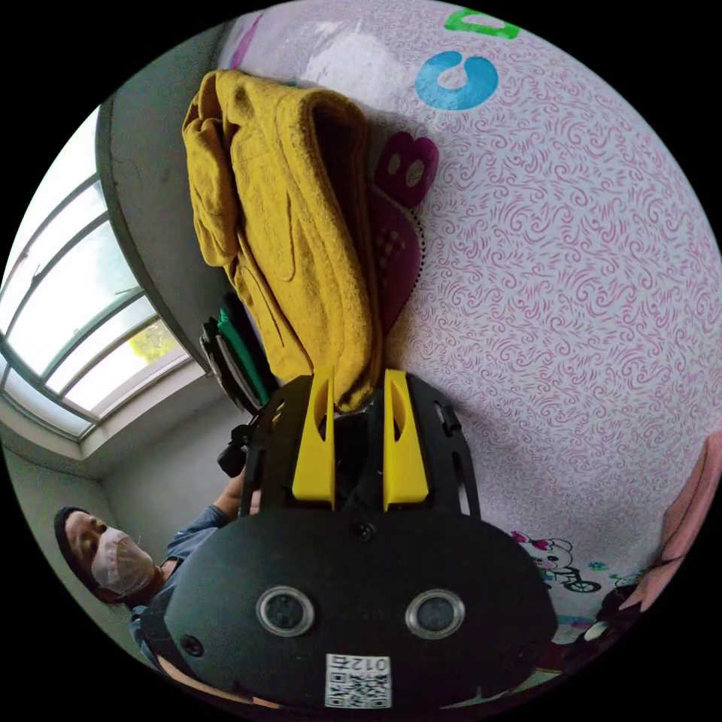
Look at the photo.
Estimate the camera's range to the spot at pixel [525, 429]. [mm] 93 millimetres
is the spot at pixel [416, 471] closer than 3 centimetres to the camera no
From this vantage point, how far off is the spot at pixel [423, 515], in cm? 4.8 centimetres
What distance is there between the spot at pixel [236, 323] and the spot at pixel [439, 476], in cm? 92.9 centimetres
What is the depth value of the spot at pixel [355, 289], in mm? 119 millimetres
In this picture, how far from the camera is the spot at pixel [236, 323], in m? 0.776 metres
